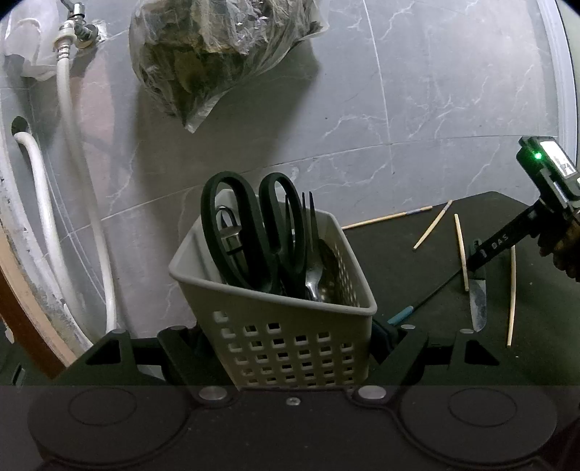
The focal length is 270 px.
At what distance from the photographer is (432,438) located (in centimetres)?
4.0

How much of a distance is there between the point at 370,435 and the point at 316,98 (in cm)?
44.1

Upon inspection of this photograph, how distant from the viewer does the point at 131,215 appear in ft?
1.309

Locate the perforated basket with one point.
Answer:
[275, 326]

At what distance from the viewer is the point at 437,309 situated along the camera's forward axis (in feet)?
0.900

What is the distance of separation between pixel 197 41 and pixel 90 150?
0.931 feet

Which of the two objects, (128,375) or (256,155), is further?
(256,155)

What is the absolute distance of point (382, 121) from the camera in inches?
16.66

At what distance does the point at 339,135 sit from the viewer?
0.421 meters

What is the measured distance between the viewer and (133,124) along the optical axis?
33.9cm

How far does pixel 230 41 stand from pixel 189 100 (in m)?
0.077

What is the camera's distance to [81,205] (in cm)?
36.4

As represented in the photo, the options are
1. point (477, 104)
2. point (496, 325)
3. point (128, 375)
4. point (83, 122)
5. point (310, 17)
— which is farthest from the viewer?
point (477, 104)

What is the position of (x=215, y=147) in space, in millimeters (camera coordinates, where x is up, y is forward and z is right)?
(155, 389, -118)

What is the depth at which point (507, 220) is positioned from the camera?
1.334ft

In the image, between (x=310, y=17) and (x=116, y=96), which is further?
(x=116, y=96)

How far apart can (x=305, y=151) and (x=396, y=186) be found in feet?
0.630

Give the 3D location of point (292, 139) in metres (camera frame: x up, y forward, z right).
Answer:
(0.172, 0.409, 0.001)
